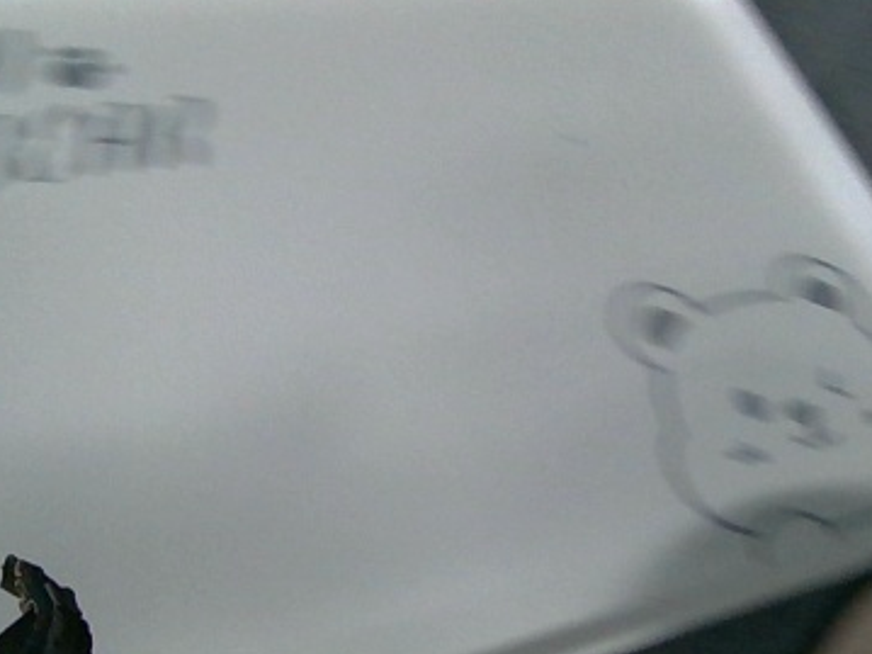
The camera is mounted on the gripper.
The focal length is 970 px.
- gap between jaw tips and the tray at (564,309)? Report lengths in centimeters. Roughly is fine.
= 23
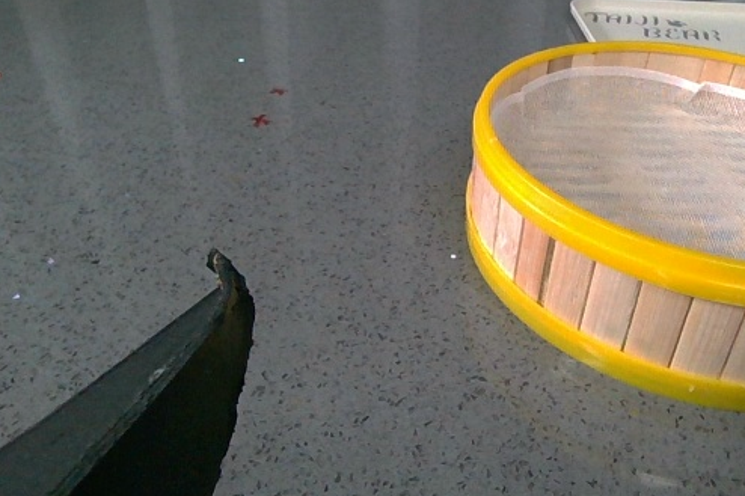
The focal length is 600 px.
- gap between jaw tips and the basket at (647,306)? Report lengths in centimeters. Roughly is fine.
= 13
